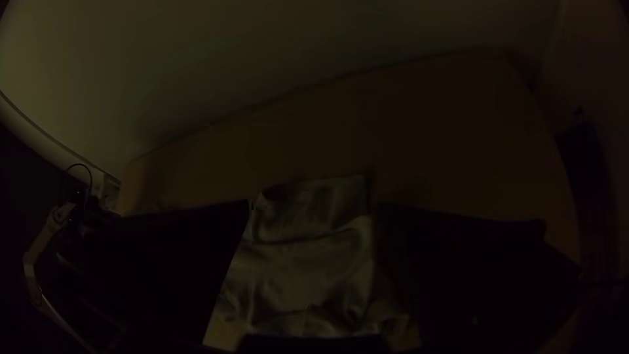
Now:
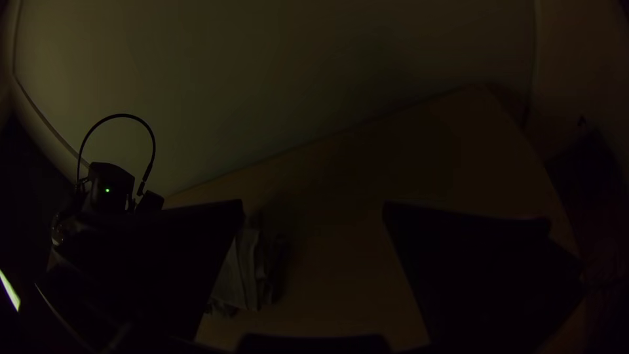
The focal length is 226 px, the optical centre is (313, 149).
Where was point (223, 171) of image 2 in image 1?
[180, 132]
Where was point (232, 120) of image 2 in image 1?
[183, 73]
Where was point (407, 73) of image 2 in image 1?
[412, 20]
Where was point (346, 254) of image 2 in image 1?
[324, 255]
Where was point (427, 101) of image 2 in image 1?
[432, 58]
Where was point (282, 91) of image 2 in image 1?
[243, 33]
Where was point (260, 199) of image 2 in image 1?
[218, 170]
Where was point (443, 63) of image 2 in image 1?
[458, 16]
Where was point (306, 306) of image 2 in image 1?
[276, 313]
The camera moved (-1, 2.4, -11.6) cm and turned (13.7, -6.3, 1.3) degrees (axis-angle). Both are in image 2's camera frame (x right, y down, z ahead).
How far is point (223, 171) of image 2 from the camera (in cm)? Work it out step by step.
In image 1: (180, 132)
Lens distortion: too large to triangulate
Depth ≈ 69.1 cm
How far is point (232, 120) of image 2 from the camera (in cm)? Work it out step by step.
In image 1: (183, 73)
Lens distortion: too large to triangulate
Depth ≈ 53.5 cm
